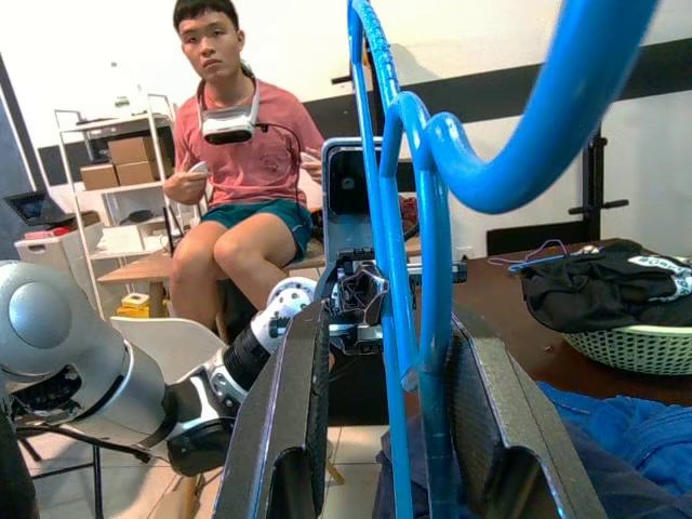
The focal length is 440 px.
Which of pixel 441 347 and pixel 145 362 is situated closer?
pixel 441 347

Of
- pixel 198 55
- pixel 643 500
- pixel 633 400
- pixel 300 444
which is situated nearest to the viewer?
pixel 300 444

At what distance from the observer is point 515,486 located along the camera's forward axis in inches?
2.60

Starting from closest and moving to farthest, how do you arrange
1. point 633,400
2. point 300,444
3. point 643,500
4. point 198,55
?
point 300,444 → point 643,500 → point 633,400 → point 198,55

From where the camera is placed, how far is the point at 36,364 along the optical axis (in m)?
0.240

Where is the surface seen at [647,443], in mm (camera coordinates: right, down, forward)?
(270, 173, 392)

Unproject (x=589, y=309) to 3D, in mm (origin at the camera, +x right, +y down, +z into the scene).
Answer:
(303, 71, 544)

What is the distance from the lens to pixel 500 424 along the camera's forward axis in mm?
66

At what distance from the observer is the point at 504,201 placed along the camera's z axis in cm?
6.1

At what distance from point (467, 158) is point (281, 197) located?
1182 millimetres

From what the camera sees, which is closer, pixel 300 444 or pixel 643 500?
pixel 300 444

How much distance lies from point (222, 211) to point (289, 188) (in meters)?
0.194

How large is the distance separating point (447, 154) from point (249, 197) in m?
1.182

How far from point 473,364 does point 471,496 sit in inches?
0.86

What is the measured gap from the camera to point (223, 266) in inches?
41.30

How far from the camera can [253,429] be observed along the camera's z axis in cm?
6.8

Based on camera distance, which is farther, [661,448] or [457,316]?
[661,448]

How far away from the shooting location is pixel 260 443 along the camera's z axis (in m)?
0.066

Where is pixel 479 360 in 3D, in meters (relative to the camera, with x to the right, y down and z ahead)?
(0.023, 0.019, 0.075)

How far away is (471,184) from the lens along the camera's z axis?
0.205 ft

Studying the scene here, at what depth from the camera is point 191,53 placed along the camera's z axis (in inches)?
42.83

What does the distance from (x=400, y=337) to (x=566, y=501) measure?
64 millimetres

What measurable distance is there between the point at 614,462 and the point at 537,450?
353 millimetres
